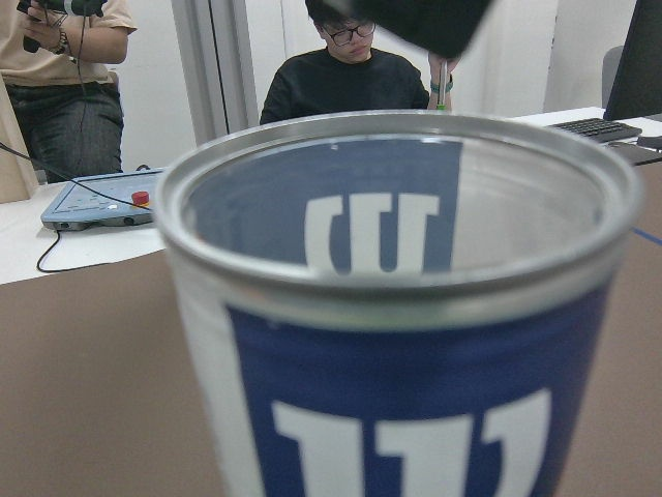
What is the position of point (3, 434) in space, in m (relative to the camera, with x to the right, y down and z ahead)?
(-0.210, 0.118, 0.305)

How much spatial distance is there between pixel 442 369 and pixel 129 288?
38.6 cm

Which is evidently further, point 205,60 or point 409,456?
point 205,60

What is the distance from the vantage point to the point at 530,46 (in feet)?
6.487

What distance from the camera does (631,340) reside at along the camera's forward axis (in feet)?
1.171

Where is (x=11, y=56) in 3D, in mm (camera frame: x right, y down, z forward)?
(-797, -485, 1190)

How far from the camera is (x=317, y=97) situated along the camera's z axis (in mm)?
1317

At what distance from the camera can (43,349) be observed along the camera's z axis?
381mm

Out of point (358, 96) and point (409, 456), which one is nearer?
point (409, 456)

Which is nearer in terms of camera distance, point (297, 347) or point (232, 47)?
point (297, 347)

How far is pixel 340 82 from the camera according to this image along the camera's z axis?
131.9cm

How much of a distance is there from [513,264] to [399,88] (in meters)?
1.269

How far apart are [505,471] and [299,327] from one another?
0.096 metres

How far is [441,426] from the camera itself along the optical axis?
0.498 ft

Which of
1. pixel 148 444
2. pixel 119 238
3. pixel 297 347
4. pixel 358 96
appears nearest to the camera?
pixel 297 347

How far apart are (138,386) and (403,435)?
0.250 m

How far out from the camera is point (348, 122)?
0.253 m

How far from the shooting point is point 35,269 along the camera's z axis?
2.347 ft

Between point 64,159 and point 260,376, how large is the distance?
1.252 metres

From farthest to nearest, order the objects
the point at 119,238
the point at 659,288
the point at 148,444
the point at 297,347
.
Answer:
the point at 119,238, the point at 659,288, the point at 148,444, the point at 297,347

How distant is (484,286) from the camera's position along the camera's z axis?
0.491 feet

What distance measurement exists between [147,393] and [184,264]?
0.730 feet

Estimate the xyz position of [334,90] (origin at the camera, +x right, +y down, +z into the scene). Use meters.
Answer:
(0.010, -0.439, 1.319)
